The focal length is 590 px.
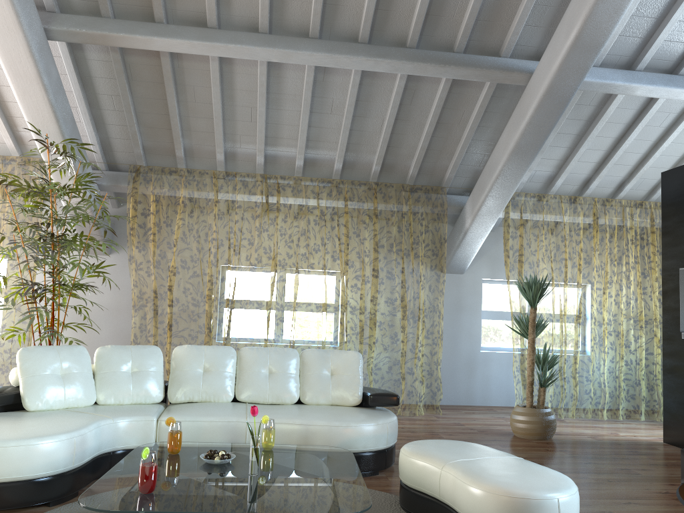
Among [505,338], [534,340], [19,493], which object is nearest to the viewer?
[19,493]

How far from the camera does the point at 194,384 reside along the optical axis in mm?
4296

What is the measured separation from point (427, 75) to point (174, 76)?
2.32m

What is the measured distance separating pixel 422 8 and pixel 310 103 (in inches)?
55.8

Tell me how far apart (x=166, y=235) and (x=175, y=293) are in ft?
4.38

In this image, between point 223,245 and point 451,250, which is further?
point 223,245

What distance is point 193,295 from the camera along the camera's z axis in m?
12.2

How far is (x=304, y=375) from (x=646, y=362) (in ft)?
37.0

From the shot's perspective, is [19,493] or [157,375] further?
[157,375]

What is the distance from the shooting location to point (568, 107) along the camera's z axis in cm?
582

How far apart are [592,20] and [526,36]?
33.7 inches

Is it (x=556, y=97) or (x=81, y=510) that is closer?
(x=81, y=510)

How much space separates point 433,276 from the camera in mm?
12548

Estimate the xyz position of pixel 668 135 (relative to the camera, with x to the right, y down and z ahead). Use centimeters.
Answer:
(343, -127, 622)

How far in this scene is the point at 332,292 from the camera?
12256 mm

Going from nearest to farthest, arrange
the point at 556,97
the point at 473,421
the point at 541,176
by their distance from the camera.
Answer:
1. the point at 556,97
2. the point at 473,421
3. the point at 541,176

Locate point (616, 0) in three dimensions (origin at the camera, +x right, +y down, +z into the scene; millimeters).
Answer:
(1967, -1833, 4239)

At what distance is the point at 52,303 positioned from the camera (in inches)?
199

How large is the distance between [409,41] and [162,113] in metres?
2.52

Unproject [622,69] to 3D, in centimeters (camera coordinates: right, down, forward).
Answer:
(256, -171, 541)

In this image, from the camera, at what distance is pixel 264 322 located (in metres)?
12.1

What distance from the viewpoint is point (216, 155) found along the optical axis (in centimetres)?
642

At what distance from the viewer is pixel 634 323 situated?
1319 cm
